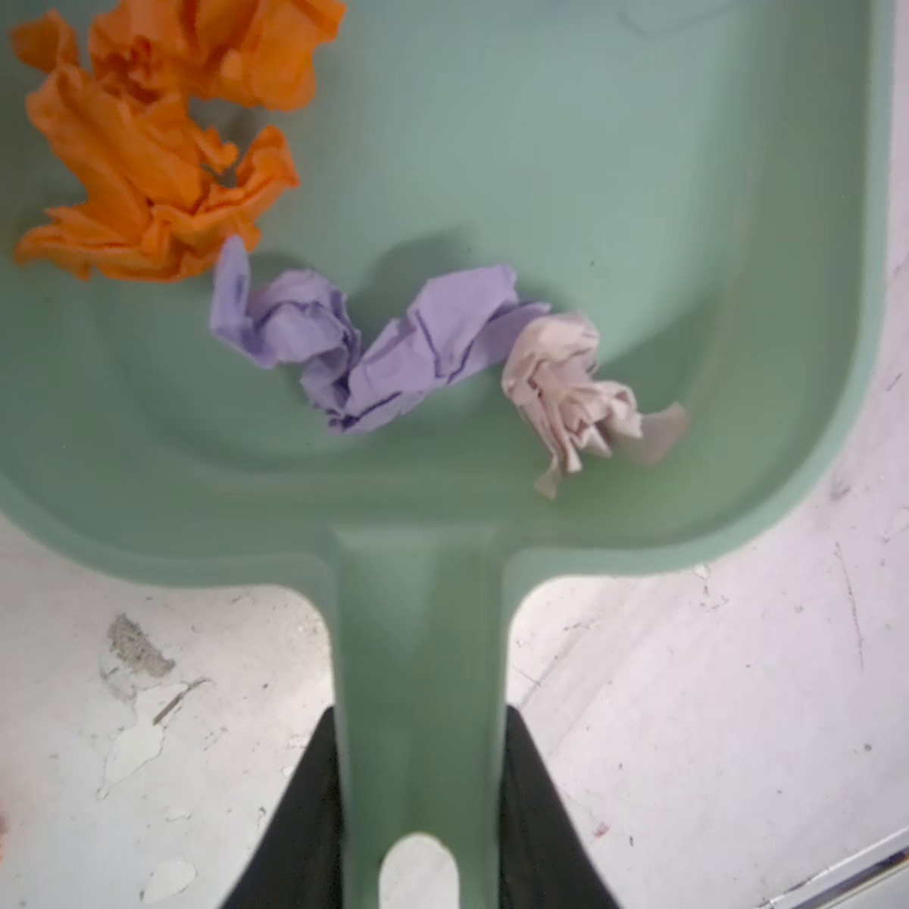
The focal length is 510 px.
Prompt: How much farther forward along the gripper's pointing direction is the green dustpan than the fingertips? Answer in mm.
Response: 51 mm

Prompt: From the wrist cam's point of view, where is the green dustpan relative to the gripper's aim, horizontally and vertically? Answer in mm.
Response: right by 44 mm, then up by 91 mm

